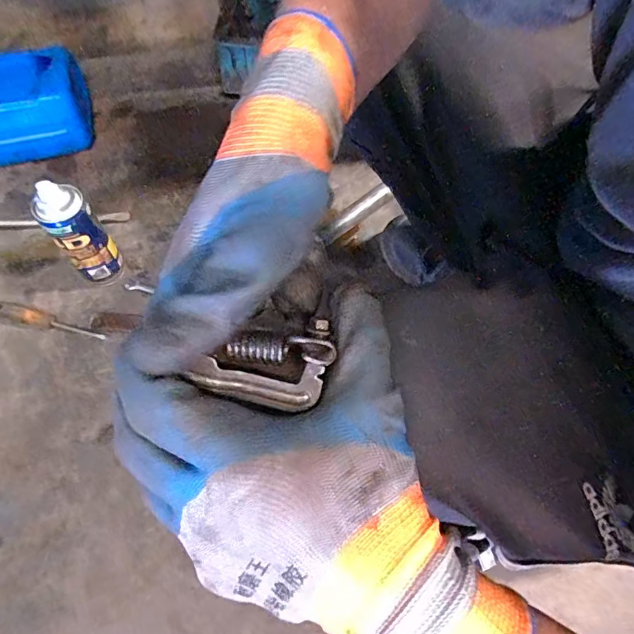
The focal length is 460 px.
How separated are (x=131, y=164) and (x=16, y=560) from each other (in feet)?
2.126

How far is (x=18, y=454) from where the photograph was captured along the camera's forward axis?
1.984ft

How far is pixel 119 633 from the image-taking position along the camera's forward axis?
1.681 feet

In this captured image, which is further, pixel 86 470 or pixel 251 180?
pixel 86 470

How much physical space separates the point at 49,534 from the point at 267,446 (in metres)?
0.529

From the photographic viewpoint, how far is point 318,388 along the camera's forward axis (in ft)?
0.651

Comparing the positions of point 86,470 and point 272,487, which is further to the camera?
point 86,470

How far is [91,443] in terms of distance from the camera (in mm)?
609

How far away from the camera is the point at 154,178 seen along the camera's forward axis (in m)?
0.857

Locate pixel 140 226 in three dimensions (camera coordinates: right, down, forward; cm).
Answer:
(-29.6, -15.1, 78.0)

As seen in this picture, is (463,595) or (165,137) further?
(165,137)

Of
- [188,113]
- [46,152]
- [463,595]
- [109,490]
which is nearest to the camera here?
[463,595]

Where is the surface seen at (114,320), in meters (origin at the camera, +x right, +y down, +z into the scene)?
(-0.303, 0.005, 0.695)

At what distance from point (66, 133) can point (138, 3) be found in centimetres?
30.0

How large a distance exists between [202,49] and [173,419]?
3.473 feet

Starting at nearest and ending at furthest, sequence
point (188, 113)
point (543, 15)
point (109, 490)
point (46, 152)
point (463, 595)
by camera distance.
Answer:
point (463, 595), point (543, 15), point (109, 490), point (46, 152), point (188, 113)

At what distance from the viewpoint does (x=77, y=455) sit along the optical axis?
1.975 ft

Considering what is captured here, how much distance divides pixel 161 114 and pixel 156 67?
5.69 inches

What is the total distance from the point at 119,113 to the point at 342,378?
0.901 meters

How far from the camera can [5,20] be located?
2.982 ft

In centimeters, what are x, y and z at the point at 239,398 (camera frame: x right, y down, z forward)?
(-3.3, 3.5, 20.0)

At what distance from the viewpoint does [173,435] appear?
6.92 inches

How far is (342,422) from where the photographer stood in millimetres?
189
